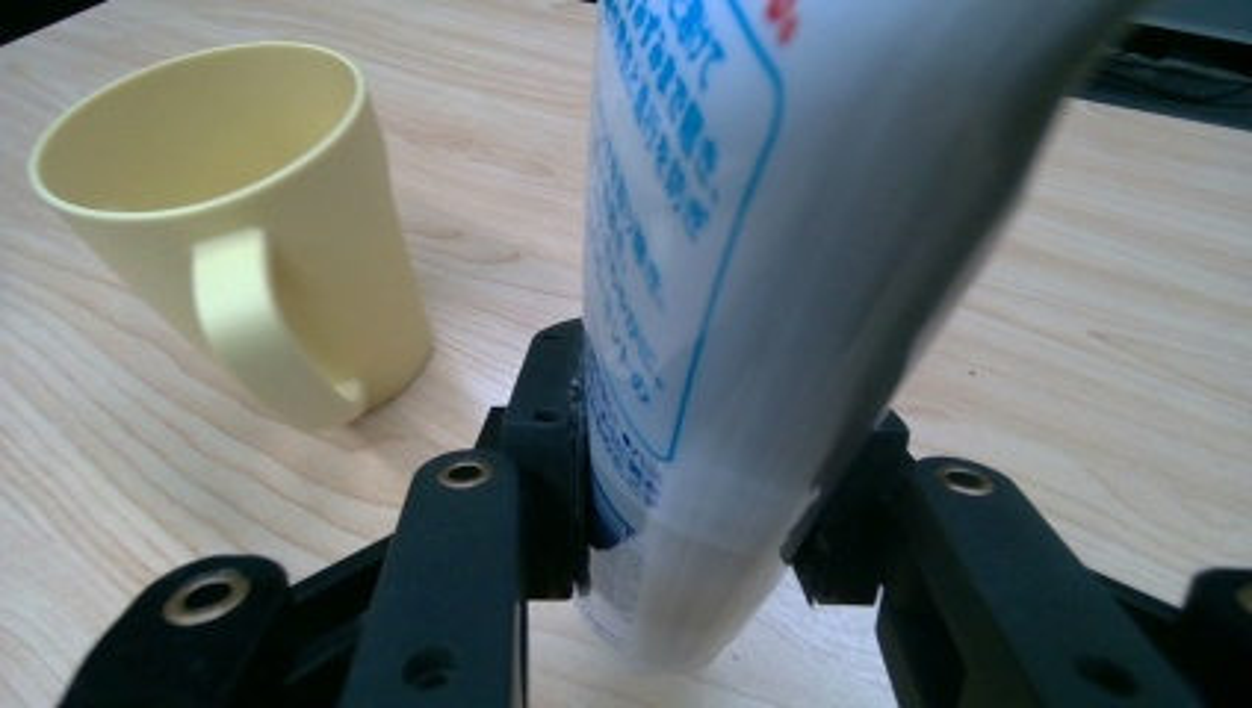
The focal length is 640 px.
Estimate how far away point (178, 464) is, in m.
0.222
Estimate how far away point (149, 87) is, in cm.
19.4
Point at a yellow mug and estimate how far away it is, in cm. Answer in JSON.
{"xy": [211, 169], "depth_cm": 21.6}
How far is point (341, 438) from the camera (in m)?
0.226
